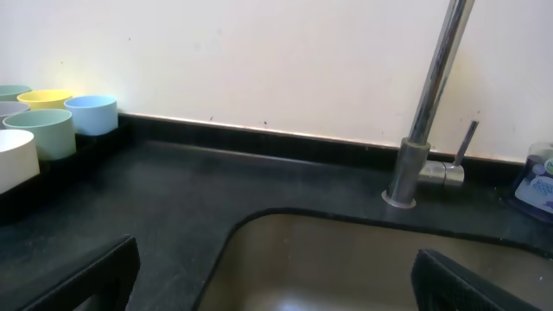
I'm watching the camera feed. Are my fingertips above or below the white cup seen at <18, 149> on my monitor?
In the picture, the fingertips are below the white cup seen at <18, 149>.
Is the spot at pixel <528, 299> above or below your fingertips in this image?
The spot at pixel <528, 299> appears below the fingertips in the image.
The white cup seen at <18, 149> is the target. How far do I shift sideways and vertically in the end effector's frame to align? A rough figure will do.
The sideways and vertical offset from the gripper's axis to the white cup seen at <18, 149> is 29 cm to the left and 6 cm down.
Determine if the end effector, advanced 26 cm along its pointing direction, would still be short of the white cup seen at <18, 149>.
No
